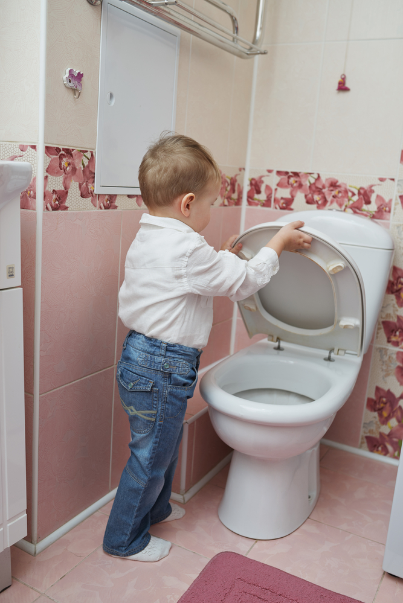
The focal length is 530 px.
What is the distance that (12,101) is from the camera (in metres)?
1.06

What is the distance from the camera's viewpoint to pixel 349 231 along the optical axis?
1481 millimetres

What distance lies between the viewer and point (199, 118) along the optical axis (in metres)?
1.55

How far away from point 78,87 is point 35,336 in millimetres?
528

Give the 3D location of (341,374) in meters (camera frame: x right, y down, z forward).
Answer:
(0.37, 0.19, 1.39)

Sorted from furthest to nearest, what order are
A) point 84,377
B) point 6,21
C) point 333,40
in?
point 333,40 → point 84,377 → point 6,21

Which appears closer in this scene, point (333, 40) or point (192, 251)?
point (192, 251)

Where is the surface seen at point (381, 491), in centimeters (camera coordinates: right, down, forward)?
(54, 58, 160)

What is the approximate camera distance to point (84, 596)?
1109 mm

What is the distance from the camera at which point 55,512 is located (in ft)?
4.12

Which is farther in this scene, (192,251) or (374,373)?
(374,373)

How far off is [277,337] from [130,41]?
0.89 m

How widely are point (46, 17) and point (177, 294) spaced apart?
1.92 feet

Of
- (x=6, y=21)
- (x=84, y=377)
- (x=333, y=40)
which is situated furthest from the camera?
(x=333, y=40)

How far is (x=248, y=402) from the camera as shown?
120cm

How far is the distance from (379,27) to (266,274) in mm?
946

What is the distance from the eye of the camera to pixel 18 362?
1.03m

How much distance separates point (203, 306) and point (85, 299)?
0.93ft

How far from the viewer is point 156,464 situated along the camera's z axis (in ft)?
3.89

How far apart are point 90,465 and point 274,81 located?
1.33 m

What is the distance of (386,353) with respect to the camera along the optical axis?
1716 mm

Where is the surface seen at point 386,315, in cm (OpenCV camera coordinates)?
(59, 4, 169)

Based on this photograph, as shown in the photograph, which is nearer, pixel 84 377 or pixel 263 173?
pixel 84 377
